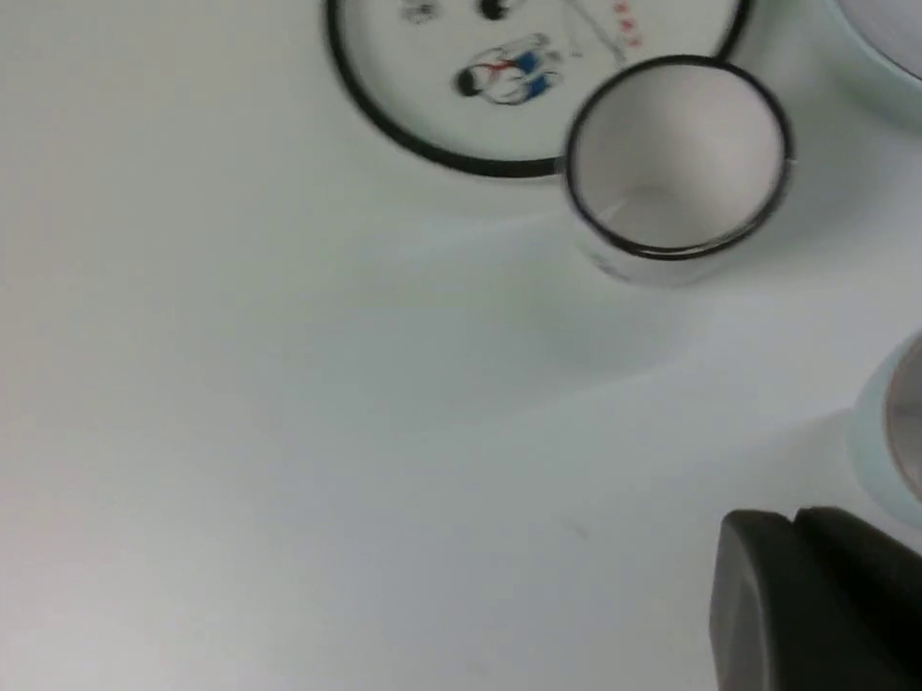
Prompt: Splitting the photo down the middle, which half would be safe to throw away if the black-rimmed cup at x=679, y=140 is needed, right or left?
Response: left

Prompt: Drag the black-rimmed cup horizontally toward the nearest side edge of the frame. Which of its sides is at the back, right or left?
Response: left

